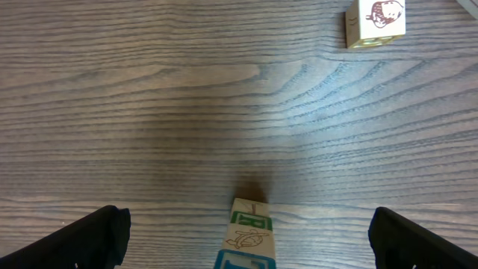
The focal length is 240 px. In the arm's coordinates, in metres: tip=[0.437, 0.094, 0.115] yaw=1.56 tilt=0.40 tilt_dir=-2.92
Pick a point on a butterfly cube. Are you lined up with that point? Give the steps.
Butterfly cube: pixel (374, 17)
Going straight down, the gripper lands at: (251, 164)
Offset right in the picture ≈ 0.086 m
Offset up in the picture ≈ 0.110 m
Picture right, in the arm's axes = (cos(yaw), sin(yaw)) = (cos(1.56), sin(1.56)) = (0.011, 1.000)
Picture up, in the arm's axes = (-sin(yaw), cos(yaw)) = (-1.000, 0.011)
Move = offset right × picture right + offset up × picture up = 0.086 × (0.011, 1.000) + 0.110 × (-1.000, 0.011) = (-0.109, 0.087) m
Goal = tip + move = (0.437, 0.094) + (-0.109, 0.087) = (0.328, 0.181) m
Distance to move = √((-0.109)² + 0.087²) = 0.139 m
Lined up (within 0.02 m)? 0.139 ≥ 0.02, so no
